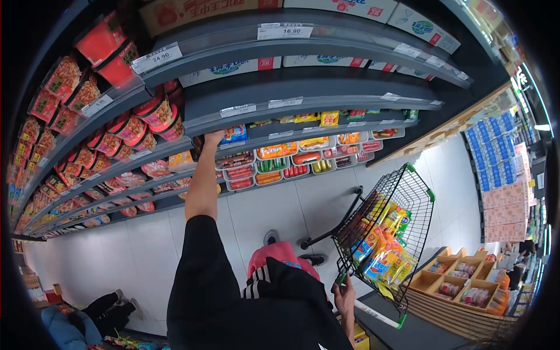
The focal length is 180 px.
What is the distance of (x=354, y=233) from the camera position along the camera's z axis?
2.842 ft

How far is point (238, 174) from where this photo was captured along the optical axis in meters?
1.127

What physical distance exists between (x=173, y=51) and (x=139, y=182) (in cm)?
75.6

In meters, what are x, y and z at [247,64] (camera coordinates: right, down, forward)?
(-0.110, -0.374, 0.472)

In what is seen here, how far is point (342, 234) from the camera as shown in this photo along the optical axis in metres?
1.058

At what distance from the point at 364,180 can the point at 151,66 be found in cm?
173.4

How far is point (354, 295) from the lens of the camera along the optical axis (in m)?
0.500

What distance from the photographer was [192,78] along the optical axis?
0.454m

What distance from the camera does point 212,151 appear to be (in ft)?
1.634

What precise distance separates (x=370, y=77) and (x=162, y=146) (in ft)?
2.810

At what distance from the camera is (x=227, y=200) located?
1459mm

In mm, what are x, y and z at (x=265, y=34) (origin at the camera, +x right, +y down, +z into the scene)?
(-30, -259, 233)

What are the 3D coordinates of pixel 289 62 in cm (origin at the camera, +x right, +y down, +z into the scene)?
(2.1, -40.1, 50.5)

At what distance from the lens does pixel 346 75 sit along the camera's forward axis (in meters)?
0.594

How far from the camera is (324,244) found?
142.7 centimetres
